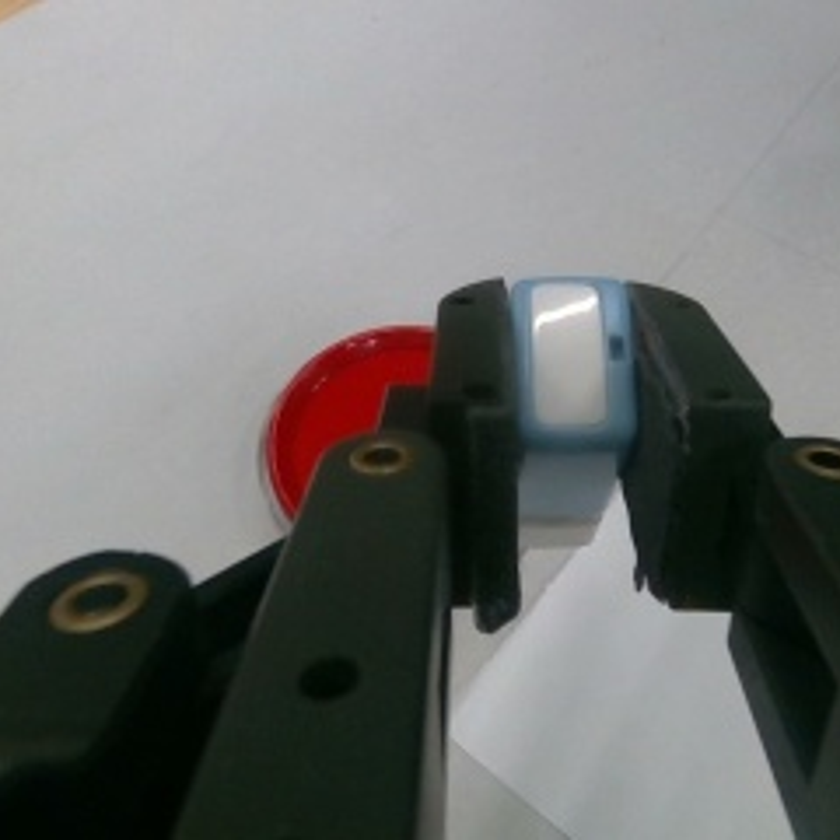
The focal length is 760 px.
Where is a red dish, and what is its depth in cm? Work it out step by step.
Pixel: (355, 411)
Endpoints: (266, 476), (412, 326)
Size in the image = sqrt((412 - 266)^2 + (476 - 326)^2) = 209 px
Real size: about 6.1 cm
Depth = focal length * real size / size in the image = 760 * 6.1 / 209 = 22.2 cm
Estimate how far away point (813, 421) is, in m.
0.236
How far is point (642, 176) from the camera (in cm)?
28.9
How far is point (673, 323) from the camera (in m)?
0.103
